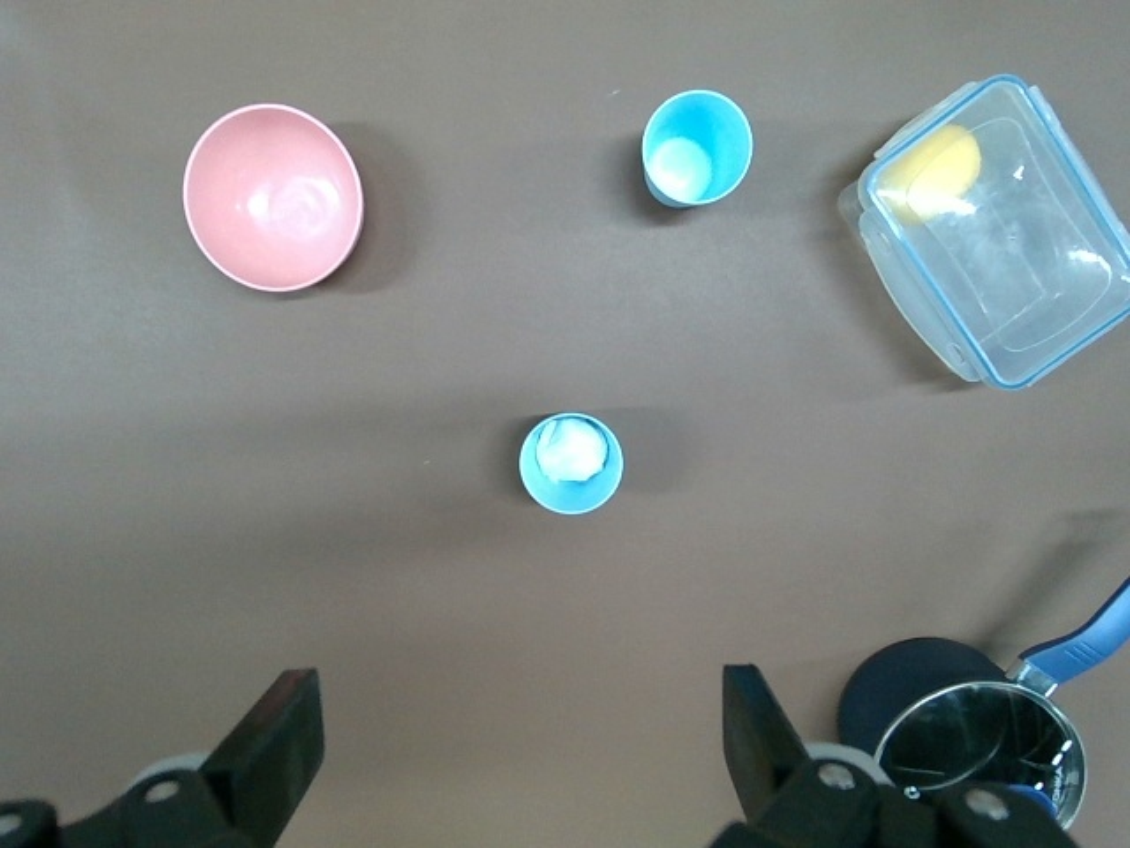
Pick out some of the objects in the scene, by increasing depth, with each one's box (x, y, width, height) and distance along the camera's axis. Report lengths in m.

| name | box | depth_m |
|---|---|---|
| yellow object | [878, 124, 104, 100] | 0.489 |
| clear plastic container | [840, 76, 290, 313] | 0.499 |
| blue cup | [643, 90, 111, 118] | 0.539 |
| pink bowl | [184, 104, 180, 188] | 0.540 |
| blue cup | [519, 412, 104, 104] | 0.547 |
| saucepan with blue handle | [839, 579, 291, 250] | 0.588 |

